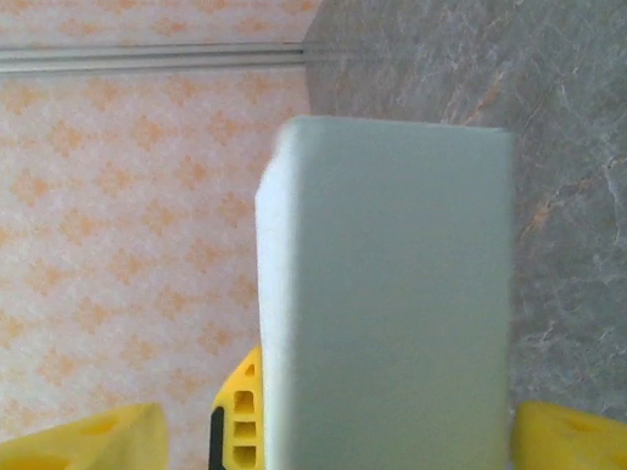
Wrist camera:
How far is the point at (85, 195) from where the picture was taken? About 78.1 cm.
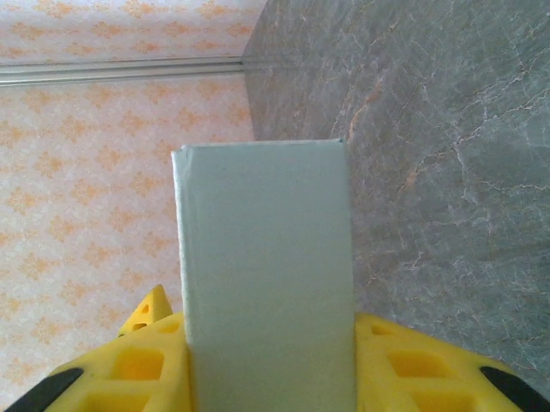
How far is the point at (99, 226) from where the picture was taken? About 75.5 cm.
